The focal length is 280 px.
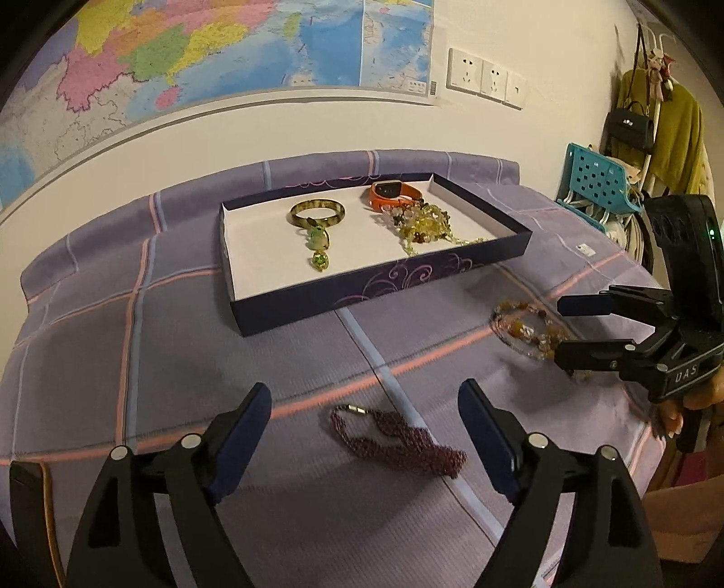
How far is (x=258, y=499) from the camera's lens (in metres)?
0.104

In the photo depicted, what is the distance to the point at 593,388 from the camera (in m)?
0.150

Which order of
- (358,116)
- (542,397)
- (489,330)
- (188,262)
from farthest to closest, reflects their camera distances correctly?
(358,116)
(188,262)
(489,330)
(542,397)

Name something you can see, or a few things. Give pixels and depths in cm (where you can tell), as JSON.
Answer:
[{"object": "orange watch", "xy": [394, 193]}, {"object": "green bangle", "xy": [316, 213]}, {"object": "purple checked cloth", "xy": [135, 344], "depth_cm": 15.8}, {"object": "maroon beaded necklace", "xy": [402, 437]}, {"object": "green pendant", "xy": [320, 242], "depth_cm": 24.5}, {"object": "dark purple tray", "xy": [375, 290], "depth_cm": 20.3}]

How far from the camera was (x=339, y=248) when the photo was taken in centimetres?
25.4

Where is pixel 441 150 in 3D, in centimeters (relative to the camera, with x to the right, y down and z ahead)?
(15.5, -31.8, 46.1)

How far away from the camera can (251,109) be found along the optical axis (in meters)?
0.285

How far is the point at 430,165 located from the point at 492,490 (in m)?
0.497

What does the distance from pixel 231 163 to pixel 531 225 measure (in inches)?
17.49

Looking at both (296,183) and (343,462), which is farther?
(296,183)

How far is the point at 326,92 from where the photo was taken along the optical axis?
0.311m

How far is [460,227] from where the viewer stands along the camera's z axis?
1.003 ft

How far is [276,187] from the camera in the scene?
357mm

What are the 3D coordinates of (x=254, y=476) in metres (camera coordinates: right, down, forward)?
(-0.053, 0.080, 0.112)

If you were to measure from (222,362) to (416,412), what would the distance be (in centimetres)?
12.2

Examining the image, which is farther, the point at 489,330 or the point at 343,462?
the point at 489,330

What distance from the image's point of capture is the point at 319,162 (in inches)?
14.53

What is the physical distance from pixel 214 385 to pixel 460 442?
145 millimetres
